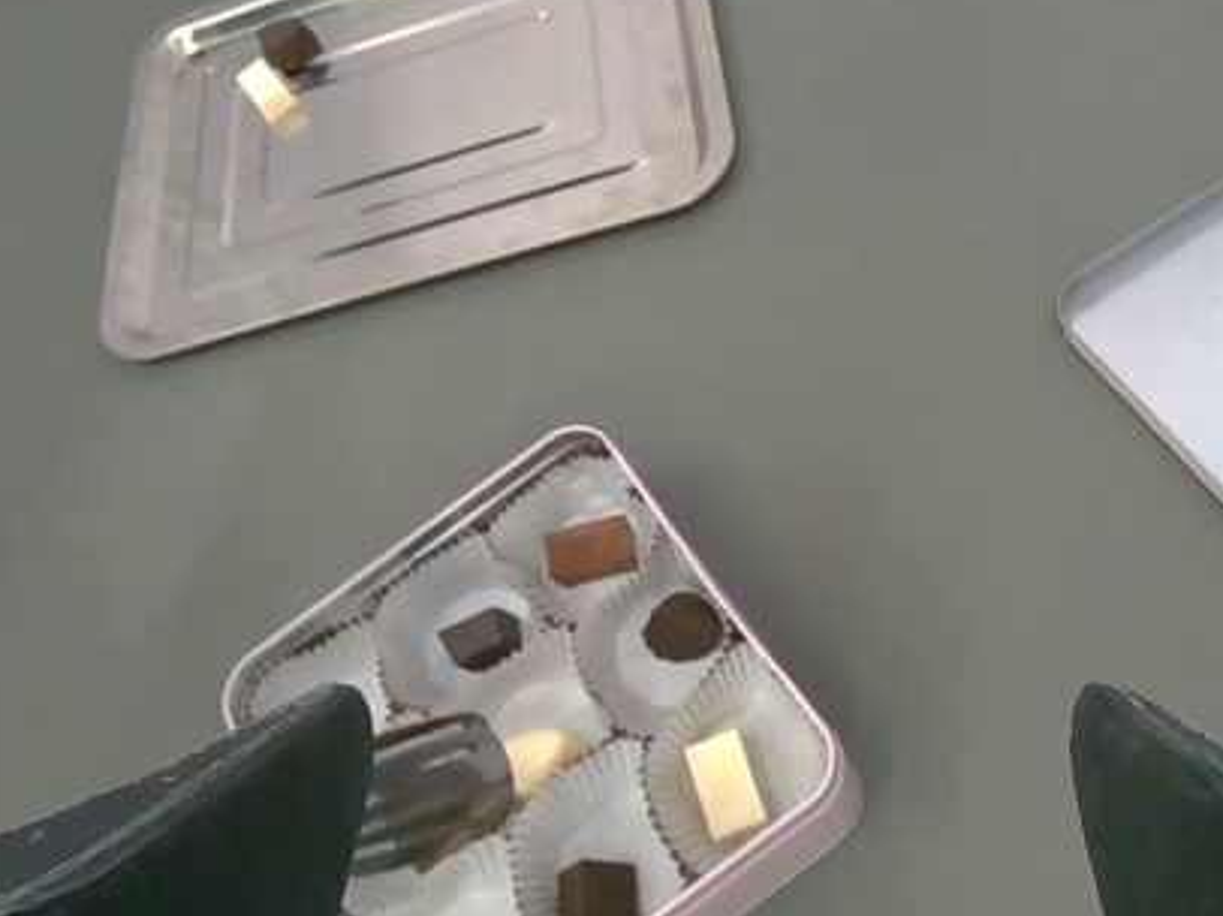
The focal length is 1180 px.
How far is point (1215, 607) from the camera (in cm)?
42.9
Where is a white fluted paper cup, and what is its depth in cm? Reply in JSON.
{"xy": [588, 815], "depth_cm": 43.5}
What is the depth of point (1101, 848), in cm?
13.7
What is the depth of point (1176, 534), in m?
0.444
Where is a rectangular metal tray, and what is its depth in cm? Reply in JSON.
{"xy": [516, 97], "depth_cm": 62.9}
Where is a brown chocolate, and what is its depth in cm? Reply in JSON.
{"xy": [597, 890], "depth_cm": 41.4}
